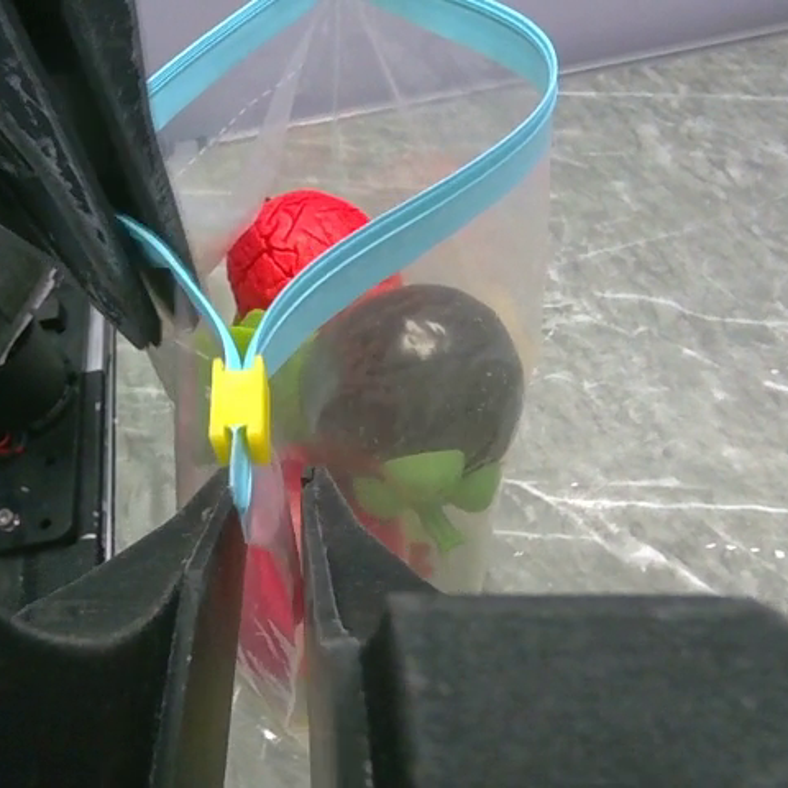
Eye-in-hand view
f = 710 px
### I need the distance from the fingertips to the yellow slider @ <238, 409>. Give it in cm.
2

